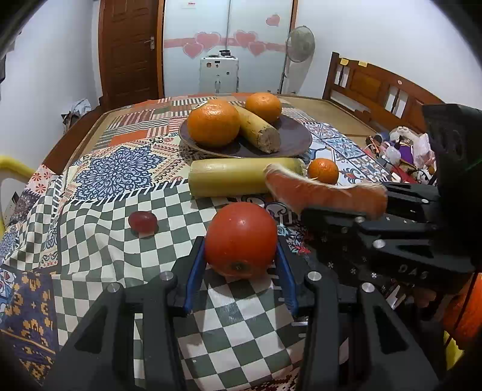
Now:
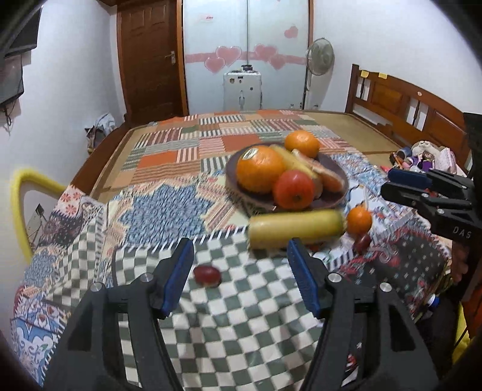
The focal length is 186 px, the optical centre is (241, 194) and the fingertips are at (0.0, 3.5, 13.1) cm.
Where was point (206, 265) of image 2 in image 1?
[143, 212]
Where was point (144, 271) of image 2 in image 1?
[84, 221]
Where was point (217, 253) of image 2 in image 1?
[159, 203]
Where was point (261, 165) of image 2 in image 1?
[211, 114]
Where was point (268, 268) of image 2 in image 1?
[211, 217]
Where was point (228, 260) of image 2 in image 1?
[169, 209]
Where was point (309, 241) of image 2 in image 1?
[262, 188]
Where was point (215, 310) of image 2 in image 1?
[146, 262]
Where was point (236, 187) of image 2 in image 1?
[189, 143]
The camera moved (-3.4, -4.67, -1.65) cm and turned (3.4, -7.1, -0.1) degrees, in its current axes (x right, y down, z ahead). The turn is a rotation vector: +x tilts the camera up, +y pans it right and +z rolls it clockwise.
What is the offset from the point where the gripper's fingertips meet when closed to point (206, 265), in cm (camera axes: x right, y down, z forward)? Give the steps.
Same point in image 1: (143, 212)
Lens distortion: too large to triangulate
Estimated depth ≈ 17.0 cm
Right of the camera ≈ -3.4 cm
Down from the camera ≈ 7.0 cm
Offset = (right, down, depth) − fingertips = (-3.4, 7.0, 17.0) − (0.0, 3.5, 13.1) = (-3.4, 3.5, 3.9) cm
Would closing now pinch that exact spot? no
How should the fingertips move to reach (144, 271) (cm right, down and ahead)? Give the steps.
Same point in image 1: (84, 221)
Lens distortion: too large to triangulate
Estimated depth ≈ 15.9 cm
Right of the camera ≈ -10.0 cm
Down from the camera ≈ 8.0 cm
Offset = (right, down, depth) − fingertips = (-10.0, 8.0, 15.9) − (0.0, 3.5, 13.1) = (-10.0, 4.5, 2.8) cm
Would closing now pinch that exact spot? no
